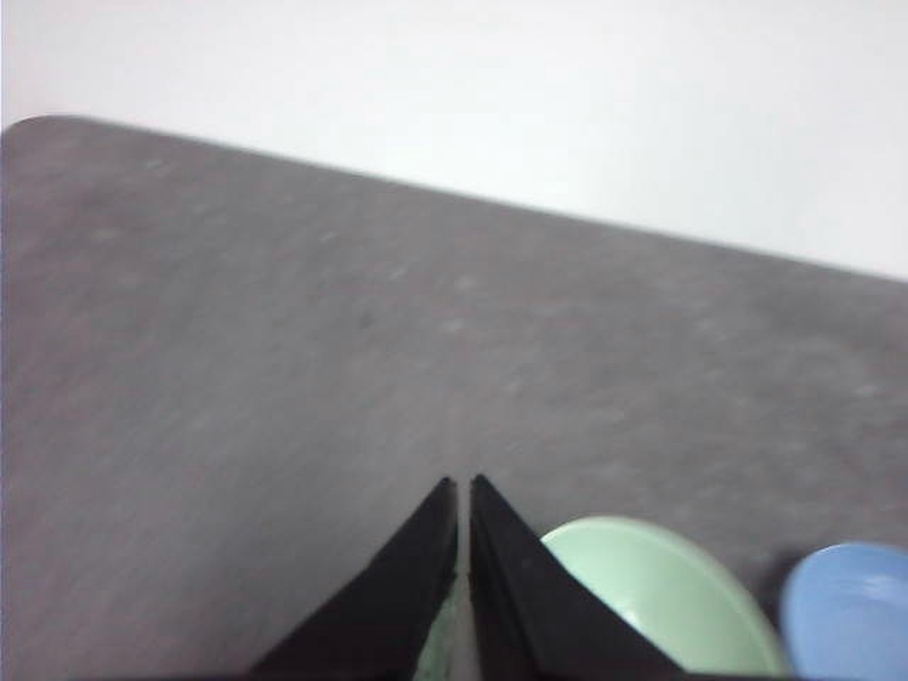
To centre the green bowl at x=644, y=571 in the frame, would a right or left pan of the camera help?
right

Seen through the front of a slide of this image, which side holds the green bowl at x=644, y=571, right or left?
right

